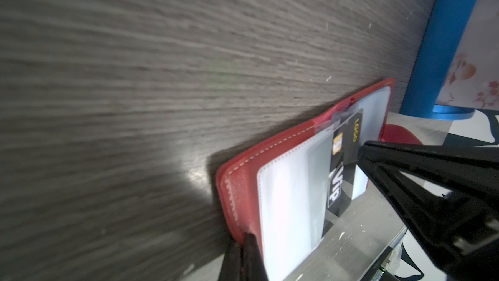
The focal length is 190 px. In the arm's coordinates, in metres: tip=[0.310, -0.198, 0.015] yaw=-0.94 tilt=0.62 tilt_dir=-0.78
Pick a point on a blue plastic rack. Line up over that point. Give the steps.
Blue plastic rack: pixel (443, 53)
Where the gripper would land: (232, 243)
Error right in the picture ≈ 0.205 m
Error up in the picture ≈ 0.091 m
Picture right, in the arm's axes = (cos(yaw), sin(yaw)) = (cos(-0.94), sin(-0.94)) = (0.590, -0.808)
Picture up, in the arm's axes = (-sin(yaw), cos(yaw)) = (0.808, 0.590)
Move = error right × picture right + error up × picture up = 0.205 × (0.590, -0.808) + 0.091 × (0.808, 0.590) = (0.194, -0.112) m
New position = tip + move = (0.310, -0.198) + (0.194, -0.112) = (0.504, -0.310) m
Length of the move = √(0.194² + (-0.112)²) = 0.224 m
Lined up to begin with (within 0.02 m)? 0.224 ≥ 0.02, so no
